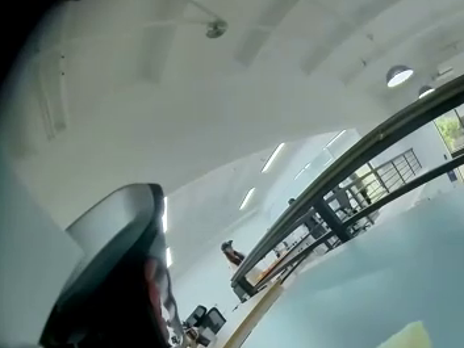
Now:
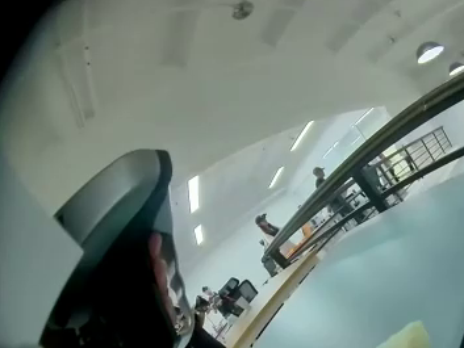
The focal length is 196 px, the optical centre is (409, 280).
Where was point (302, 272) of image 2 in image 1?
[269, 301]
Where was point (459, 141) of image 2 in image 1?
[429, 163]
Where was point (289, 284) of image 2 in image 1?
[256, 313]
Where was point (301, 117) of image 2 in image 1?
[272, 139]
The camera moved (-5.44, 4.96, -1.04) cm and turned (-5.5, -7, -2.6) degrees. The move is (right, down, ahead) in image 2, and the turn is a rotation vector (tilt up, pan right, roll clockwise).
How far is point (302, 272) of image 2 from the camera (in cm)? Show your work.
Match in image 1: (269, 301)
Lens distortion: too large to triangulate
Depth ≈ 114.6 cm
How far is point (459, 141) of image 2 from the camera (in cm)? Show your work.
Match in image 1: (429, 163)
Lens distortion: too large to triangulate
Depth ≈ 610.6 cm
